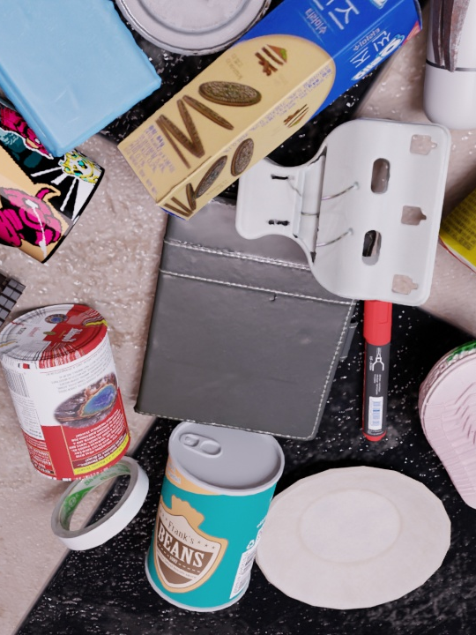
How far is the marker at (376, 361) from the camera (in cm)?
68.9
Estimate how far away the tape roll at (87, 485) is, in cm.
71.6
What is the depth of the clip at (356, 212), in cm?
58.5
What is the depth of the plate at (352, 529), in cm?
78.5
